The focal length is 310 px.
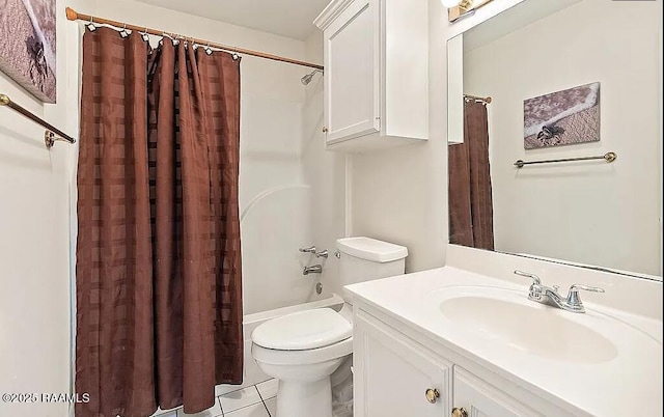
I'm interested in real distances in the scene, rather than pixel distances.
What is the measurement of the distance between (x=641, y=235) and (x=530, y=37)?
720 mm

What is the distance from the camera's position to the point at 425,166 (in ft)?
4.66

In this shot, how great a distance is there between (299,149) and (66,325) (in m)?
1.77

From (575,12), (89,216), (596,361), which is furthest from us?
(89,216)

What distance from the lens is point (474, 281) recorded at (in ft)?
3.66

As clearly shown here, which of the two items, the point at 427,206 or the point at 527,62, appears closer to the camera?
the point at 527,62

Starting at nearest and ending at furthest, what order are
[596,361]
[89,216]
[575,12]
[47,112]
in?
[596,361]
[575,12]
[47,112]
[89,216]

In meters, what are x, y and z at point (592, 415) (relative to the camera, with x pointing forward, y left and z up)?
(0.47, -0.40, -0.32)

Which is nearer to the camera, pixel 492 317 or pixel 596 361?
pixel 596 361

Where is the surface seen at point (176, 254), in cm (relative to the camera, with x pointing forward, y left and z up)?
(152, 77, -23)

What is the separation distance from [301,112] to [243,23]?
2.43ft

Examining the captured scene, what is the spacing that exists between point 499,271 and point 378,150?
0.87 metres

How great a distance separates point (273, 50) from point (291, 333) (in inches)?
82.8

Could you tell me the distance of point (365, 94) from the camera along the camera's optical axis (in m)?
1.35

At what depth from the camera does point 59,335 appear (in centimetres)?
122

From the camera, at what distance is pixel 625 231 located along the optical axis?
83 cm

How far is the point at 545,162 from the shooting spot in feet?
3.35

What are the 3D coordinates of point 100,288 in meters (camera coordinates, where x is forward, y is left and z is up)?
(1.39, 1.05, -0.36)

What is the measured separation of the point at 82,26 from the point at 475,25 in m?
1.73

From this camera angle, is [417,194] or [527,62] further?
[417,194]

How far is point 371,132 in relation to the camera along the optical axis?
4.34ft

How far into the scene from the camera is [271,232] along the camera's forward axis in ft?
7.65

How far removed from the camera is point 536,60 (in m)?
1.04
